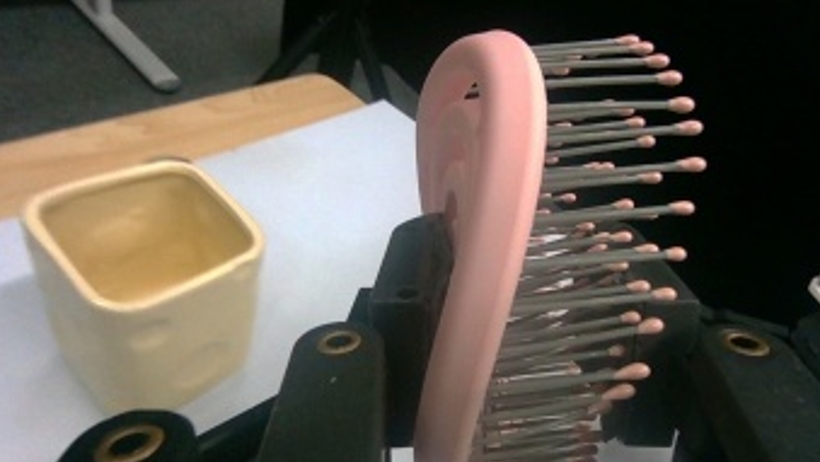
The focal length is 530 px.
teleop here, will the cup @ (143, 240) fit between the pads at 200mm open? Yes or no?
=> yes
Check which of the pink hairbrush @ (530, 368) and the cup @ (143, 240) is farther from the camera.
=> the cup
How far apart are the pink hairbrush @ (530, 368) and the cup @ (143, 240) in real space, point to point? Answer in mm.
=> 286mm
